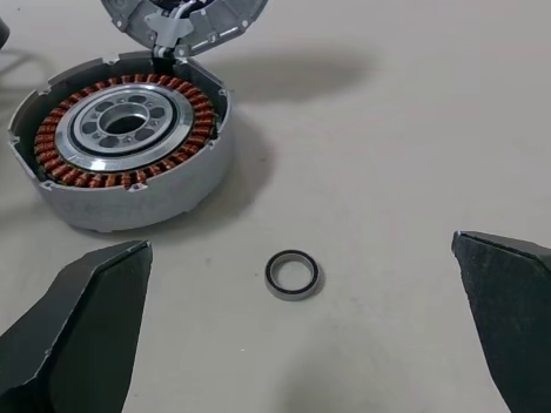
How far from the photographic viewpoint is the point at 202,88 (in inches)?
8.39

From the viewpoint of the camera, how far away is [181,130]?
188 millimetres

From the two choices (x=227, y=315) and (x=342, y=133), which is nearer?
(x=227, y=315)

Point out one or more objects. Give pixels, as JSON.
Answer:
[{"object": "small thin metal ring", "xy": [294, 273]}]

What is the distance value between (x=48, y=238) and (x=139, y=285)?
108mm

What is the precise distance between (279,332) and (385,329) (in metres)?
0.035

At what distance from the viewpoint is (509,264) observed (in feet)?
0.279

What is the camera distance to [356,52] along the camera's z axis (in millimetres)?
258

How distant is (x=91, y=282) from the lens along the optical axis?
0.073 m

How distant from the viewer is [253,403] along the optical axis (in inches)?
5.44

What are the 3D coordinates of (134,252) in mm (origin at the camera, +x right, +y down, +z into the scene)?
(-28, 9, 91)

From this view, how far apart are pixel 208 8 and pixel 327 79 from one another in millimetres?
71

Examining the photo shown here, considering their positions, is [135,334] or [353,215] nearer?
[135,334]

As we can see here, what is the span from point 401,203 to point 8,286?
153 millimetres

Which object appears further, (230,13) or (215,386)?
(230,13)

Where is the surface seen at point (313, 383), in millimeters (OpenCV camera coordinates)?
(11, 54, 142)

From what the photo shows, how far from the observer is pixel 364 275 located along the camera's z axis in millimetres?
167

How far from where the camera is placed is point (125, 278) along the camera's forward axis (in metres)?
0.085
